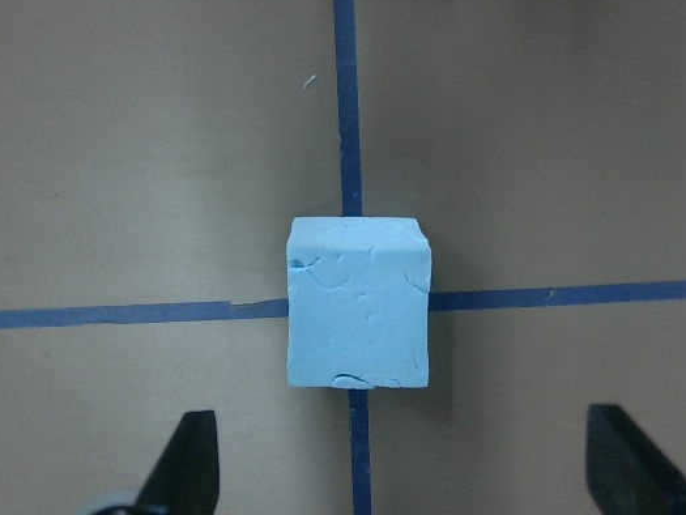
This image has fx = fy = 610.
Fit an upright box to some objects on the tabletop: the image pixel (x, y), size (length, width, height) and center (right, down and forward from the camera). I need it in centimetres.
light blue foam block: [358, 286]; [6.3, 5.8, 6.1]; [0.7, 1.5, 28.1] cm

